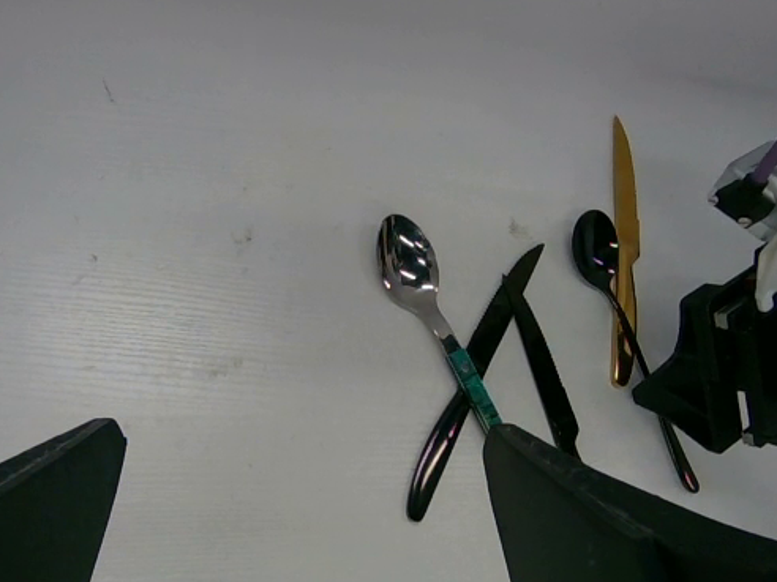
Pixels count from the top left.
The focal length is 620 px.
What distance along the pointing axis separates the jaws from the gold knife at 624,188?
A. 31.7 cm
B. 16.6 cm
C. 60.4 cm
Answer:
A
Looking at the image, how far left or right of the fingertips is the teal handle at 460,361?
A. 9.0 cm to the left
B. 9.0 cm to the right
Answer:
B
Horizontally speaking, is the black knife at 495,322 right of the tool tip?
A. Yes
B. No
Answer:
A
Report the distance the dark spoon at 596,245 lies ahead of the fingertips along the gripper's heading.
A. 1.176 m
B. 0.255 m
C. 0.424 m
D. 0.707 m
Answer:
B
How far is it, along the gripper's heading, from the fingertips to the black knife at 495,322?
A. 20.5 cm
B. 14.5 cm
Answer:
A
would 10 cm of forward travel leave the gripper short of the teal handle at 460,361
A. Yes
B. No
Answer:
A
